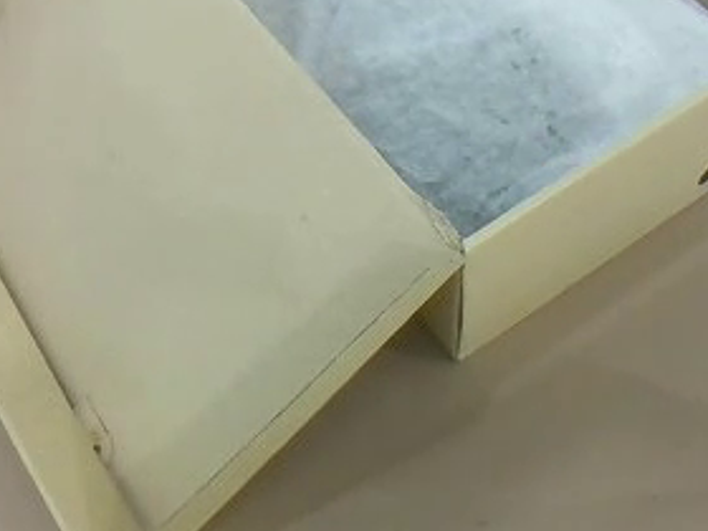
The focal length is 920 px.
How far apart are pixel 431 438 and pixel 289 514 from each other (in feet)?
0.26

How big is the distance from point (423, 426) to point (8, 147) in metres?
0.29

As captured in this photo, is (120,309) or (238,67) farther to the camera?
(120,309)

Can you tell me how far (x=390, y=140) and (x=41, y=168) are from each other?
0.20 metres

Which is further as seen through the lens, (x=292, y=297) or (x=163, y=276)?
(x=163, y=276)

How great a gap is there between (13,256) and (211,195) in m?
0.16

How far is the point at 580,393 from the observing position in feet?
1.45

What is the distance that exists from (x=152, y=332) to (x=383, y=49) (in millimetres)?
179

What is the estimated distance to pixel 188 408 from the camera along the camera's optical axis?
1.392ft

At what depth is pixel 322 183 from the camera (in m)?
0.38

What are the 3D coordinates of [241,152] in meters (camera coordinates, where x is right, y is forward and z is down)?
(-0.050, 0.408, -0.051)

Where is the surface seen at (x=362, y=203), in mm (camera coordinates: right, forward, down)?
(4, 371, -25)

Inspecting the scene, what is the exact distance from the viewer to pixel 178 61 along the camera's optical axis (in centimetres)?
43.7

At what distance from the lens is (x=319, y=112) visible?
38.7 cm

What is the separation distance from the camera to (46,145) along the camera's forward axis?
0.49m

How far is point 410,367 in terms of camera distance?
455 millimetres

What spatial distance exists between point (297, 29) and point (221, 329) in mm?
172

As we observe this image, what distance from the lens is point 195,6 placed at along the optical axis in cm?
43.6

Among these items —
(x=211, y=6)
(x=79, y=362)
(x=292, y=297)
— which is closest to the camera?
(x=292, y=297)

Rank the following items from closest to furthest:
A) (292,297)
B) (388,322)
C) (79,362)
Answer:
1. (388,322)
2. (292,297)
3. (79,362)

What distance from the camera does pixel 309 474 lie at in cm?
43.4

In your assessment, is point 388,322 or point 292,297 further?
point 292,297

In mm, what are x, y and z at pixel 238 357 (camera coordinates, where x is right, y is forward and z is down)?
(-51, 403, 41)
